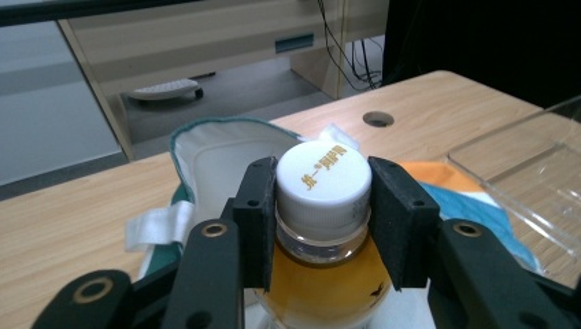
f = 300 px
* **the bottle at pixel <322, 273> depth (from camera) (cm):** 8.4
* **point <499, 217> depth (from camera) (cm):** 18.5
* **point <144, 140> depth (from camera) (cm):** 153.3
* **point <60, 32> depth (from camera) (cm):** 103.0
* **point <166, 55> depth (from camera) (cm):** 124.9
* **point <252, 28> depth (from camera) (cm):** 135.5
